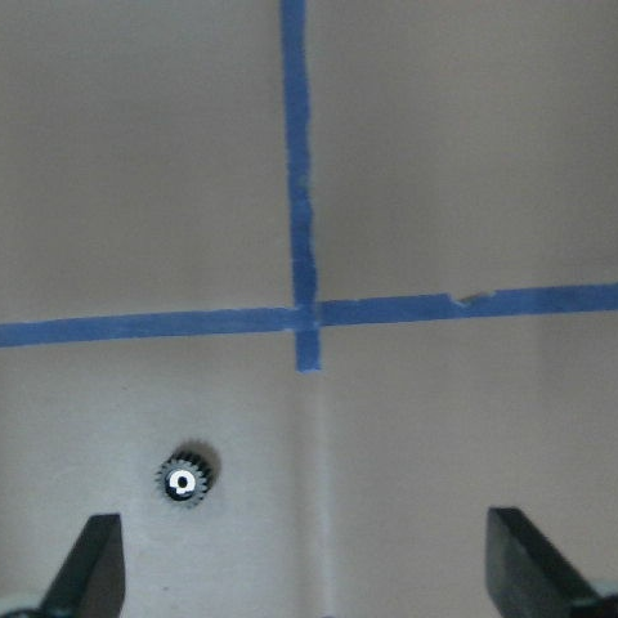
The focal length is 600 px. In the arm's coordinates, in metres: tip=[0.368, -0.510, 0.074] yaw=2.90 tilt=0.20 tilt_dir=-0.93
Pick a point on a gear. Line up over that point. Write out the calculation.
Gear: at (183, 477)
Spot straight below the gripper: (317, 455)
Offset right in the image ≈ -0.055 m
Offset up in the image ≈ -0.010 m
Image right, in the arm's axes = (cos(yaw), sin(yaw)) = (cos(2.90), sin(2.90)) = (-0.971, 0.239)
Image up, in the arm's axes = (-sin(yaw), cos(yaw)) = (-0.239, -0.971)
Move = offset right · image right + offset up · image up = -0.055 · (-0.971, 0.239) + (-0.010) · (-0.239, -0.971) = (0.056, -0.003) m
Target = tip + move = (0.368, -0.510) + (0.056, -0.003) = (0.424, -0.513) m
Length of the move = √(0.056² + (-0.003)²) = 0.056 m
Lined up before moving (within 0.02 m)? 0.056 ≥ 0.02, so no
